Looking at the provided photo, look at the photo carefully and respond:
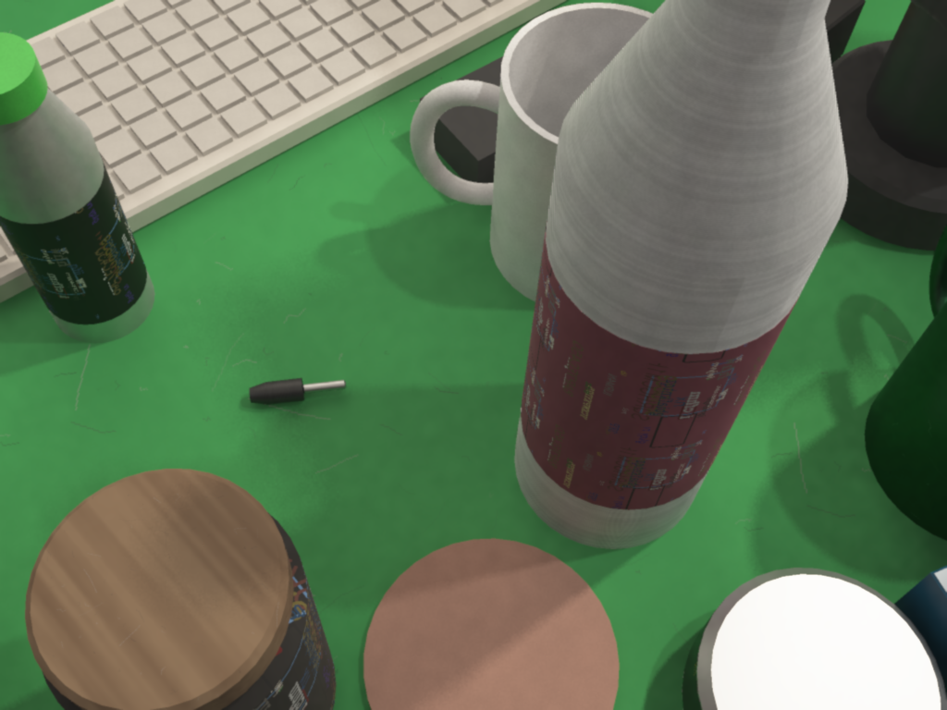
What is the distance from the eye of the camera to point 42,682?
38.8 cm

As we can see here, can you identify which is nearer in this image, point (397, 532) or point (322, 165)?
point (397, 532)

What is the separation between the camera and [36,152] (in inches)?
14.51

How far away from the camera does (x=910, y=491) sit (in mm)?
419

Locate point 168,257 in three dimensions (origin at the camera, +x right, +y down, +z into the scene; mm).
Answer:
(-139, -44, 486)

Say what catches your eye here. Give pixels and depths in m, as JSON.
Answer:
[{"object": "jar", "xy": [176, 603], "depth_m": 0.279}]

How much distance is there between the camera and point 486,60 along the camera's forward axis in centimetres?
55.5

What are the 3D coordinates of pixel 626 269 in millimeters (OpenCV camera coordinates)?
(39, -22, 268)

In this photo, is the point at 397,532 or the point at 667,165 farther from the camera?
the point at 397,532

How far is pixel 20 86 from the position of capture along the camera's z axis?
349mm

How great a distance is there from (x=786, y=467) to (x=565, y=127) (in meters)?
0.219

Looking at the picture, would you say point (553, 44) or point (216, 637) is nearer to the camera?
point (216, 637)

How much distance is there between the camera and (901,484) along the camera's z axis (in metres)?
0.422

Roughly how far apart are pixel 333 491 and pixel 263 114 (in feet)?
0.642

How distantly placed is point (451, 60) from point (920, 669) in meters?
0.359

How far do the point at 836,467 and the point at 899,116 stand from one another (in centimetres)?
16.0

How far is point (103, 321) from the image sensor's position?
0.449 meters

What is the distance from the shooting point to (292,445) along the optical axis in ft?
1.441
